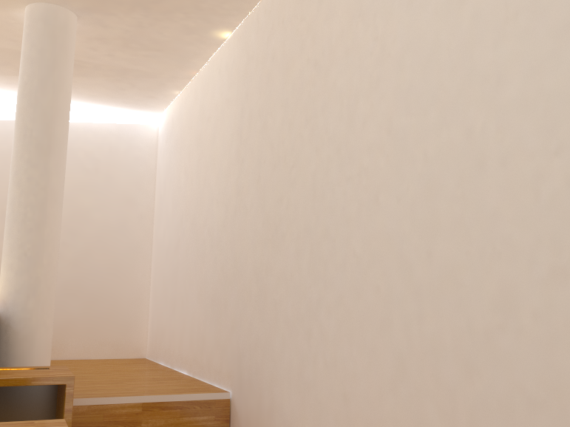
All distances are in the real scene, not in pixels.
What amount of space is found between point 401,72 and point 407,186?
0.57 meters

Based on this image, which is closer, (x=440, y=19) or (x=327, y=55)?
(x=440, y=19)

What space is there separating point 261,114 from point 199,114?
6.54 feet

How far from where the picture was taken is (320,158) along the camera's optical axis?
3.94 m

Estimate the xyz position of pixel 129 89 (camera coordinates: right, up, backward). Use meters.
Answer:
(-1.84, 1.48, -7.77)

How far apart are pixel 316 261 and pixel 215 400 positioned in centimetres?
188

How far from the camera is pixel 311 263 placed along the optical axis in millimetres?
3956

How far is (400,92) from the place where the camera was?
10.2 ft

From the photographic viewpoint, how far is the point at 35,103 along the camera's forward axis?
17.6 ft

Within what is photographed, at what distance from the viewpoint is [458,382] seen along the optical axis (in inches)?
101

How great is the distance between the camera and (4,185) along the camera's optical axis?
8214 mm

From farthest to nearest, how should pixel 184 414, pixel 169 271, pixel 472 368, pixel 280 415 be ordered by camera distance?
pixel 169 271 > pixel 184 414 > pixel 280 415 > pixel 472 368

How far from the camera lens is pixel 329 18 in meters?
3.95

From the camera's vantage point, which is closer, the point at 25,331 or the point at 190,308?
the point at 25,331

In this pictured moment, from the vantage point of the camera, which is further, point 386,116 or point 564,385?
point 386,116

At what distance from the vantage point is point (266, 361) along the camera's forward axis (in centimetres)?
455

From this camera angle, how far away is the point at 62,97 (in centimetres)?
550

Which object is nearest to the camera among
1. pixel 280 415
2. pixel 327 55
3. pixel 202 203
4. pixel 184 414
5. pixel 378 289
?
pixel 378 289

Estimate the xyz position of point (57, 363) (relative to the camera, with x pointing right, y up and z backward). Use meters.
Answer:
(-2.61, -1.72, -7.66)

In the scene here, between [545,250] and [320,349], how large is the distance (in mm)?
1835

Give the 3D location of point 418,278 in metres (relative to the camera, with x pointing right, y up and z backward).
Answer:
(0.59, -0.28, -2.88)

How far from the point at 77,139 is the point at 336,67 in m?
5.67

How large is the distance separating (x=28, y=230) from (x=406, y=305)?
11.3ft
